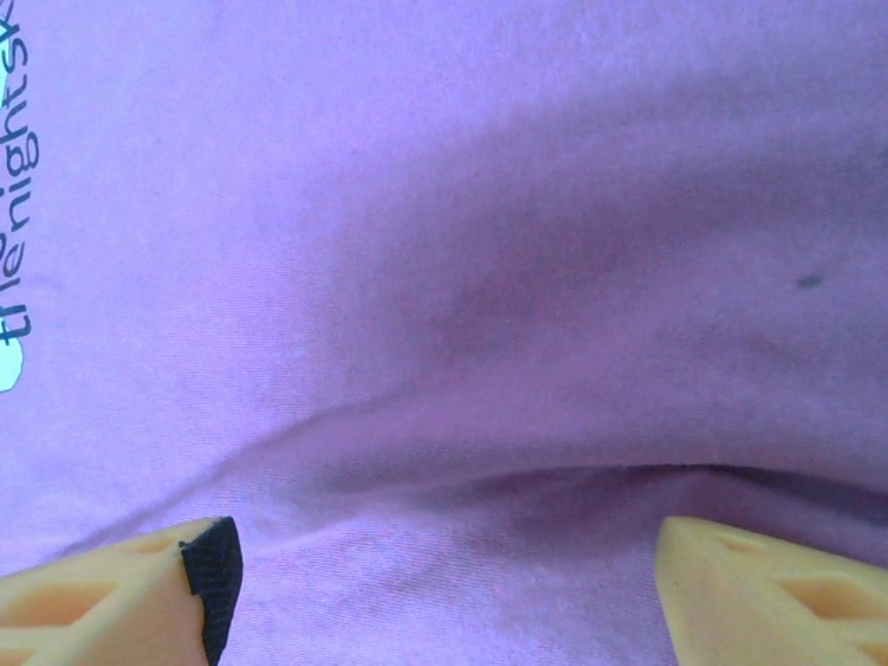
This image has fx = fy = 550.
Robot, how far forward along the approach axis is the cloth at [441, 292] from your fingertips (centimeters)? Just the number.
4.6
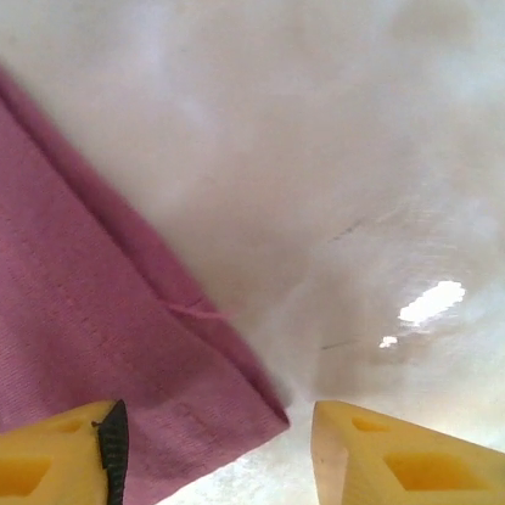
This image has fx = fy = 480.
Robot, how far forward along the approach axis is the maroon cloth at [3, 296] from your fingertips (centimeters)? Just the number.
1.5
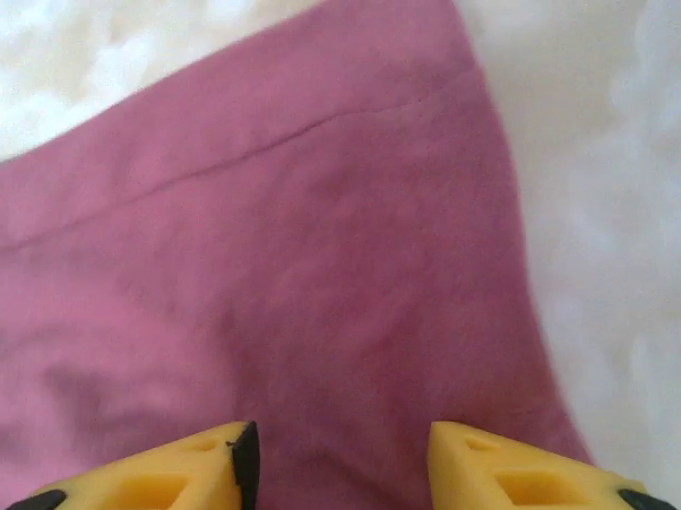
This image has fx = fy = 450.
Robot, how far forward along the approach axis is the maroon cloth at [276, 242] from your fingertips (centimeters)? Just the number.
3.0
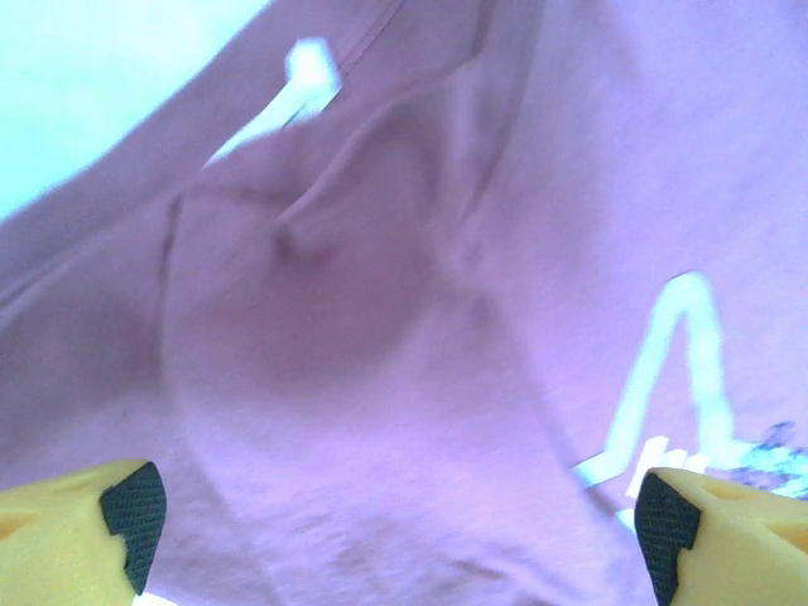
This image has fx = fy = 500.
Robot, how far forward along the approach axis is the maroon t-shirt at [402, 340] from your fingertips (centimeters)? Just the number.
5.7
